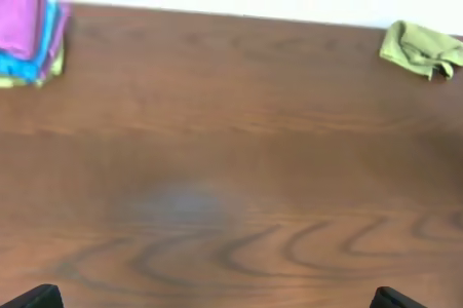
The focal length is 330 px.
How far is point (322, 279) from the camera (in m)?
0.469
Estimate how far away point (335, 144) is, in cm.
61.0
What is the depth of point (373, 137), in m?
0.641
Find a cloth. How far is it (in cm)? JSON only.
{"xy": [423, 50], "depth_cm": 77.5}
